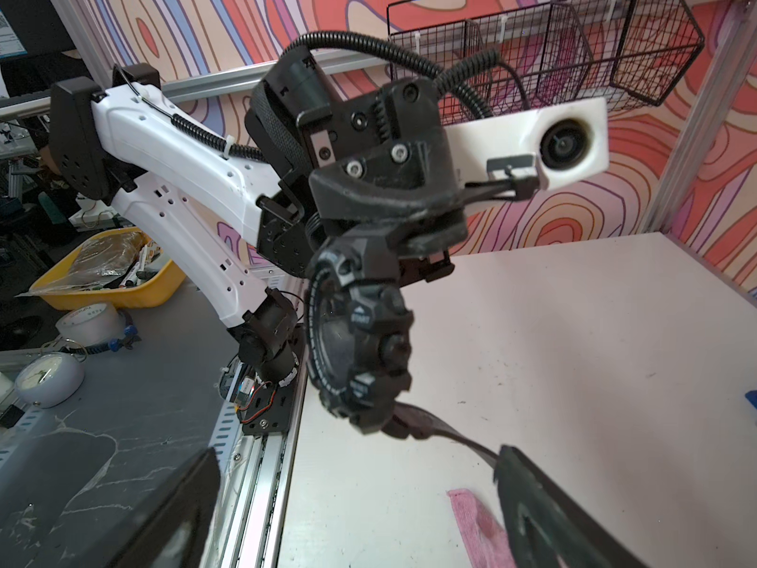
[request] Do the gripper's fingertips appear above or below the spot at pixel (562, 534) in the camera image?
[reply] above
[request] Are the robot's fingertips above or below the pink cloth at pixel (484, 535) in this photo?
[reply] above
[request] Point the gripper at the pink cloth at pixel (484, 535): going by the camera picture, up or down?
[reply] down
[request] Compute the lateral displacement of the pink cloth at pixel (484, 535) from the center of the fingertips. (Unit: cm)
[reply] 13.2 centimetres right
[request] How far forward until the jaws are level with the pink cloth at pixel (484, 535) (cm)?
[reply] about 13.2 centimetres
